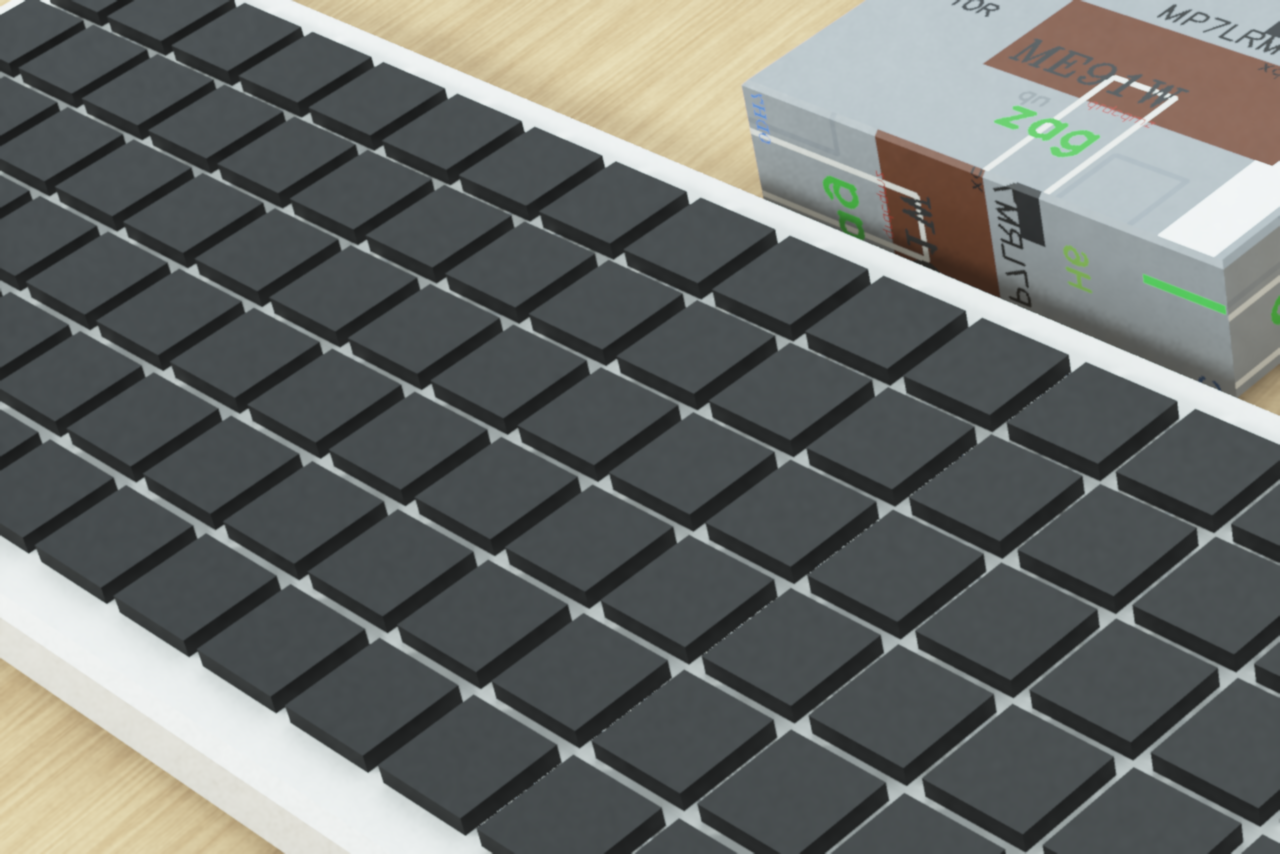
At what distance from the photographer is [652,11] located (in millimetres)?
603

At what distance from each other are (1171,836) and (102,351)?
0.194m

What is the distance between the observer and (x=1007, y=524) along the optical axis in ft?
1.465

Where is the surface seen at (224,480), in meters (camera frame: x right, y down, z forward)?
(-0.058, 0.007, 0.486)

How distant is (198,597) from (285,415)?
0.040 m

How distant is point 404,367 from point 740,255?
2.03 inches

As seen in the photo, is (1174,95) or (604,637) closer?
(604,637)

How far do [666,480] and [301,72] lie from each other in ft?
0.453

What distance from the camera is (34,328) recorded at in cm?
52.6

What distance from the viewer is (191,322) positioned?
519 millimetres

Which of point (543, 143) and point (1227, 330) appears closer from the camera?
point (1227, 330)

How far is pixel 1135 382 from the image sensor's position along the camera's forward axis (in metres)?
0.470

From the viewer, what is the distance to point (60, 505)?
0.488 metres

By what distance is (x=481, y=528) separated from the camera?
46.6 cm

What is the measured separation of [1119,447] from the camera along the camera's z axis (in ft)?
1.493

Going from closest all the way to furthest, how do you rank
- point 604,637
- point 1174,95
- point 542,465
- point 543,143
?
point 604,637
point 542,465
point 1174,95
point 543,143

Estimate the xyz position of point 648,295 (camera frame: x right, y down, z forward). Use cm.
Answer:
(0.1, -1.9, 50.3)

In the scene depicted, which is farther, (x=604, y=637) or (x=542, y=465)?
(x=542, y=465)

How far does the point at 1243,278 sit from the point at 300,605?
135 mm

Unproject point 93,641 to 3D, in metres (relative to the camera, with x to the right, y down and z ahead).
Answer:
(-0.073, 0.029, 0.467)

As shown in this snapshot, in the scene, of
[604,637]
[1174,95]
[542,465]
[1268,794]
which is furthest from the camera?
[1174,95]

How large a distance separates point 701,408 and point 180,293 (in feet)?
0.297

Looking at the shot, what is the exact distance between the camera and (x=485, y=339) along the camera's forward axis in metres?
0.505
